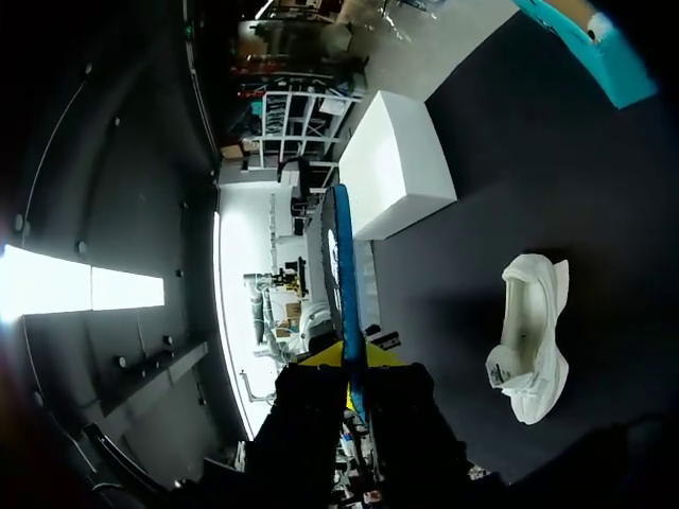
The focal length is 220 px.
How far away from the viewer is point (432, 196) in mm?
416

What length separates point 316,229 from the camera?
78.31 inches

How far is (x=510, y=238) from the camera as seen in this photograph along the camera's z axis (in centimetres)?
32.5

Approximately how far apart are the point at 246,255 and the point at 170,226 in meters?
1.798

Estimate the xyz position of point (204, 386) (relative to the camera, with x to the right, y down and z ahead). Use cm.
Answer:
(-341.5, 283.8, 357.9)

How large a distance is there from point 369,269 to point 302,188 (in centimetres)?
283.3

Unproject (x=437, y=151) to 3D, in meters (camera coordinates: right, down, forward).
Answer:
(0.190, -0.255, 0.447)

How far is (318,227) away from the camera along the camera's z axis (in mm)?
1905

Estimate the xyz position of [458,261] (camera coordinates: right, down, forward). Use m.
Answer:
(0.230, 0.001, 0.459)

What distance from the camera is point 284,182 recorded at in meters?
3.437

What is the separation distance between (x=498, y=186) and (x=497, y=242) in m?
0.106

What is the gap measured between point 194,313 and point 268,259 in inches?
82.55

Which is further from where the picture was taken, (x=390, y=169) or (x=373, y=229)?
(x=373, y=229)

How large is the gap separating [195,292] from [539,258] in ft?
16.918

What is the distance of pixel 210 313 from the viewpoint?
3918 millimetres

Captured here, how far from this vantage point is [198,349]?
3329 millimetres

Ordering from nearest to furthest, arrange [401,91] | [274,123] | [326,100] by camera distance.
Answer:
[401,91] → [326,100] → [274,123]

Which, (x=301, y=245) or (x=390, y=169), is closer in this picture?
(x=390, y=169)

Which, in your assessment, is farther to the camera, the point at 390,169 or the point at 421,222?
the point at 421,222

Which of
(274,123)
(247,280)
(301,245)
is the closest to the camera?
(247,280)

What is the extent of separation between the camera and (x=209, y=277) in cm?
398.1

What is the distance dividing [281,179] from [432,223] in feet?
11.189

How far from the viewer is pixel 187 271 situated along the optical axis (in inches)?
148.58
